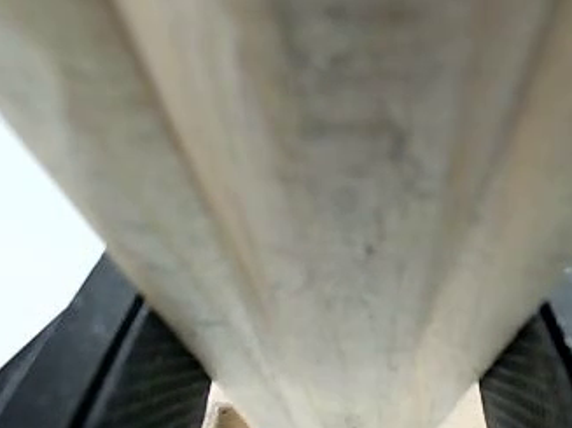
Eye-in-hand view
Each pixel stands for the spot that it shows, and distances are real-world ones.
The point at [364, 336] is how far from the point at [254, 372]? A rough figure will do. ~2 centimeters
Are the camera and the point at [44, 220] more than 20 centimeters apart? yes
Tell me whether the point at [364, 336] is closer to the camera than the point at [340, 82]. no
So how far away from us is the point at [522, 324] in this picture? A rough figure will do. ~6 centimeters
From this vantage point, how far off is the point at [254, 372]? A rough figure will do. ~8 centimeters
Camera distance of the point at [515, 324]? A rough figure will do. ~6 centimeters
